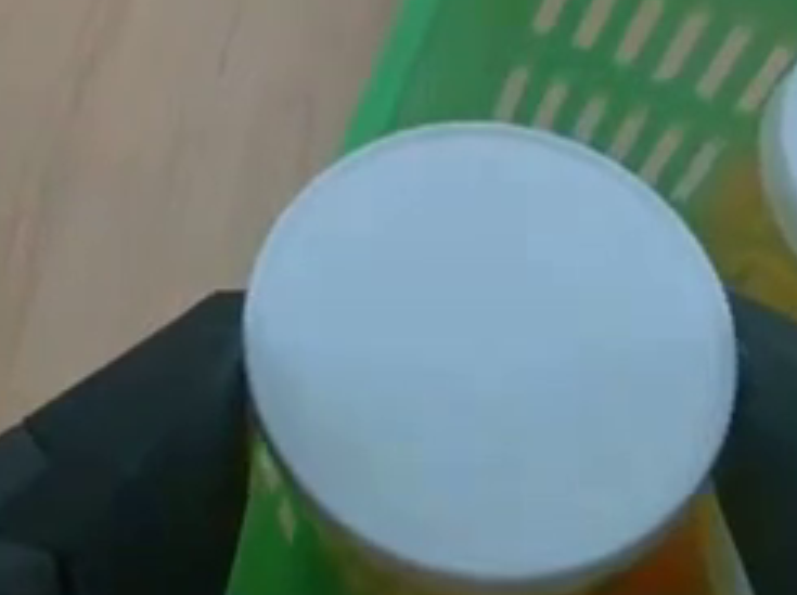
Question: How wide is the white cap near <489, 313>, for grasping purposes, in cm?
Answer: 4.4 cm

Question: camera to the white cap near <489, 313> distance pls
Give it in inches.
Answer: 3.8 in

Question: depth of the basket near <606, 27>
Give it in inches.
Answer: 6.5 in

